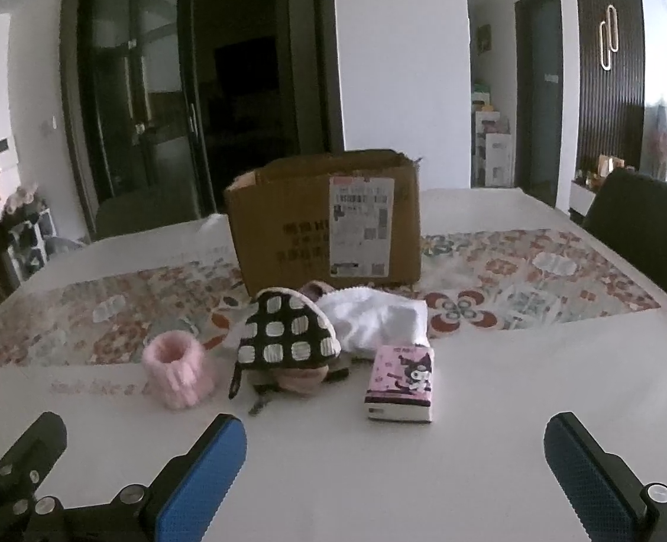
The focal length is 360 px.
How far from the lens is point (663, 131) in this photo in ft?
5.872

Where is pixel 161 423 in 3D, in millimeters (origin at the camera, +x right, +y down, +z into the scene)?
(-171, 139, 302)

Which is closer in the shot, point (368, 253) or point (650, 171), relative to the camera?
point (368, 253)

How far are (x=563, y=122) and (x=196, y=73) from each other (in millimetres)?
2621

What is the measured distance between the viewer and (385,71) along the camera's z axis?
57.30 inches

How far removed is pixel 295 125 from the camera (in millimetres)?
1738

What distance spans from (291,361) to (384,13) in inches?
63.80

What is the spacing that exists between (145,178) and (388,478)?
207.7 centimetres

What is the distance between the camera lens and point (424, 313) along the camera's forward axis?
353 mm

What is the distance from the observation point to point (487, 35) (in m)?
3.261

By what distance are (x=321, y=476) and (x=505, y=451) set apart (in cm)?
14.0

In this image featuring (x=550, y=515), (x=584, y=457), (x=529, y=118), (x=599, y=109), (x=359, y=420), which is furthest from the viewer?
(x=529, y=118)

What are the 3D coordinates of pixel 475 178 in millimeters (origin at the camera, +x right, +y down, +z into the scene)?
(1461, -1001, 3557)

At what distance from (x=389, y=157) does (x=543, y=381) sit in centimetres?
38.7

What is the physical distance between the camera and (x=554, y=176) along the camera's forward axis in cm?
271.0

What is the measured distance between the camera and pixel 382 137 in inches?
62.75

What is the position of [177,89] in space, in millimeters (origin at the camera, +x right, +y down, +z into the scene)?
(-845, -948, 1614)

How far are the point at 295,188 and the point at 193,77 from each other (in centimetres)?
161.9

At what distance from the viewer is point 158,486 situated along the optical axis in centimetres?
6.7

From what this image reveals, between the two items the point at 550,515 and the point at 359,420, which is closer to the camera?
the point at 550,515

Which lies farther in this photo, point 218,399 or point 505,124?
point 505,124

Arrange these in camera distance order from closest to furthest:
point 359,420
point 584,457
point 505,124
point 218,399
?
point 584,457, point 359,420, point 218,399, point 505,124

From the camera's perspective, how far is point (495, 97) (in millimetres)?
3489
